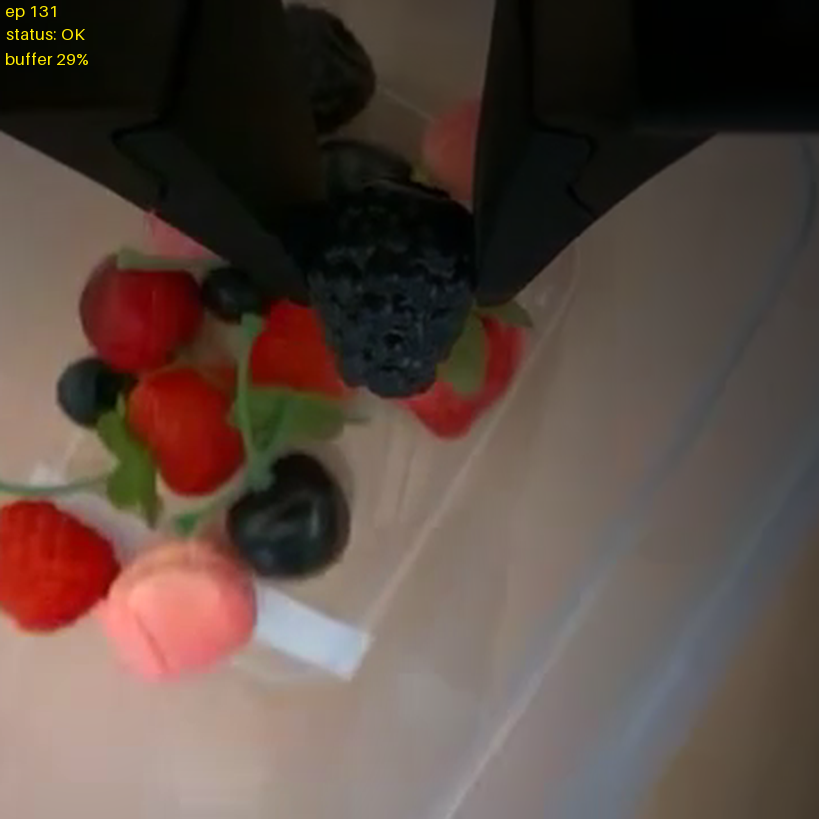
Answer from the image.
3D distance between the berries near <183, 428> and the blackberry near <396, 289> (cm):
7.2
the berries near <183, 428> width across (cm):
1.8
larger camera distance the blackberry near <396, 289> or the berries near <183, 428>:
berries
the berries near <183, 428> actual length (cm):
2.5
